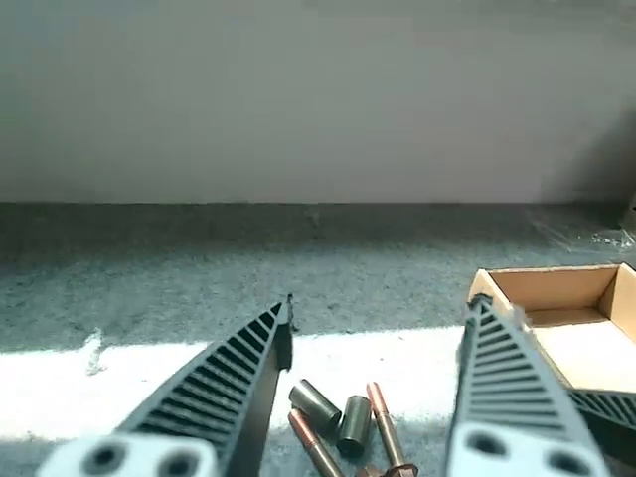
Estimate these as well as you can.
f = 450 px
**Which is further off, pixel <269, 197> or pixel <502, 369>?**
Pixel <269, 197>

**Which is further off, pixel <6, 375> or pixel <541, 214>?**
Pixel <541, 214>

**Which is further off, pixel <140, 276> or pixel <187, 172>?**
Pixel <187, 172>

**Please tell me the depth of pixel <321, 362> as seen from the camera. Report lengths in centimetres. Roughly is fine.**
Around 33 cm

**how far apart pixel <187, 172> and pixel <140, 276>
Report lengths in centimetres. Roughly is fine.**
Around 14 cm

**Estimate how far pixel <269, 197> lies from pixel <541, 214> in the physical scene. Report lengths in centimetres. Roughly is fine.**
Around 34 cm

